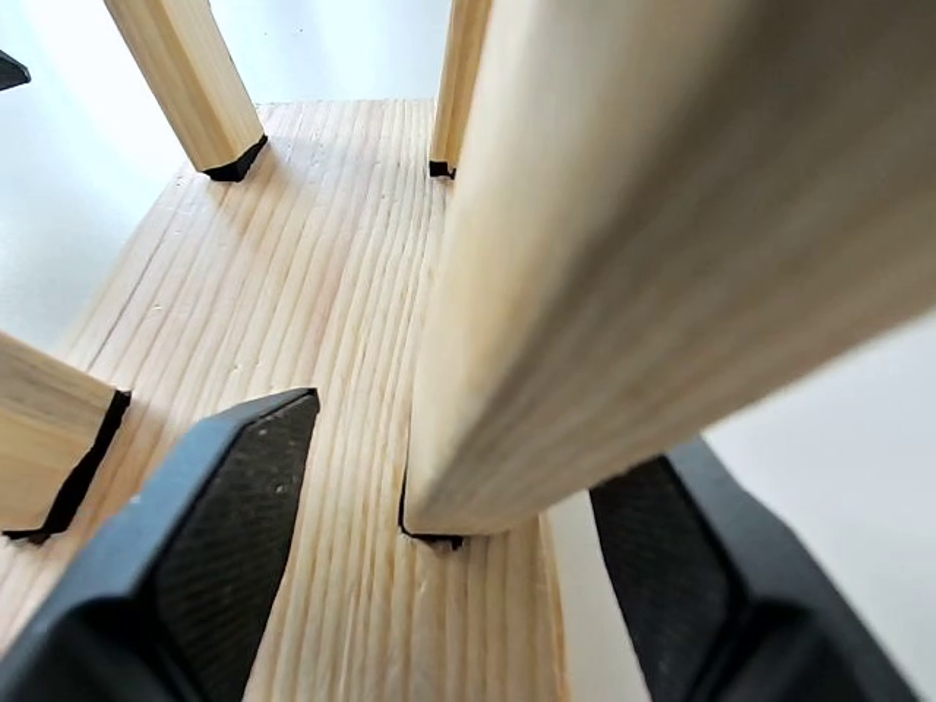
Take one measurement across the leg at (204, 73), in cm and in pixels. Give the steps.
Real size ≈ 3.2 cm
Opposite edges: (157, 98), (231, 60)
Size in the image = √((231 − 157)² + (98 − 60)²) = 83 px
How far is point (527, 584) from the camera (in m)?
0.10
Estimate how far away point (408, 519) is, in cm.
10.3
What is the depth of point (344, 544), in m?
0.11
